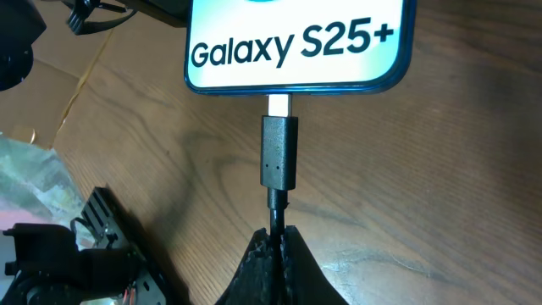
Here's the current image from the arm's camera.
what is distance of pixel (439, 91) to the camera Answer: 25.5 centimetres
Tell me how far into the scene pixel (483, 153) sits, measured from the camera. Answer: 22.4 centimetres
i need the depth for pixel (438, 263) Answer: 22.0 centimetres
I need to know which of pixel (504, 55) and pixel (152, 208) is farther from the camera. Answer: pixel (152, 208)
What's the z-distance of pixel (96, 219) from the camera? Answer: 46.7 centimetres
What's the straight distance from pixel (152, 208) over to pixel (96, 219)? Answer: 12.1 centimetres
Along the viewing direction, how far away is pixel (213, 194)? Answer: 37.0 centimetres
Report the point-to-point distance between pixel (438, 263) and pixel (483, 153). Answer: 9.8 centimetres
